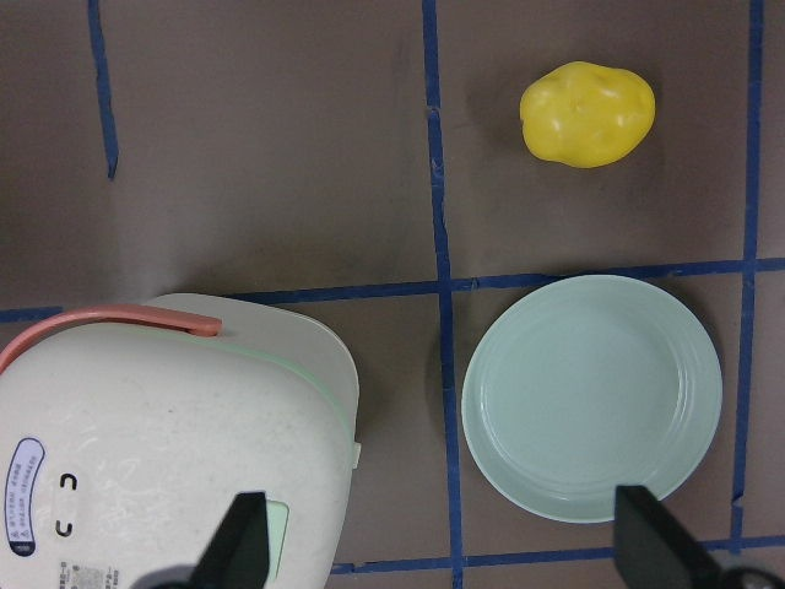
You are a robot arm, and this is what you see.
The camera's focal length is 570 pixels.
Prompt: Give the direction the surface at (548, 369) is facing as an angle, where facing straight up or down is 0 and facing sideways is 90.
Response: approximately 5 degrees

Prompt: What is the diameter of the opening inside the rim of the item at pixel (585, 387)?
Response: approximately 18.7 centimetres

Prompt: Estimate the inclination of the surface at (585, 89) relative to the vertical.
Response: approximately 77 degrees

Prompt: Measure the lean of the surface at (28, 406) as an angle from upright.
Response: approximately 77 degrees

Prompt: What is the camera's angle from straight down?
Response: approximately 10 degrees

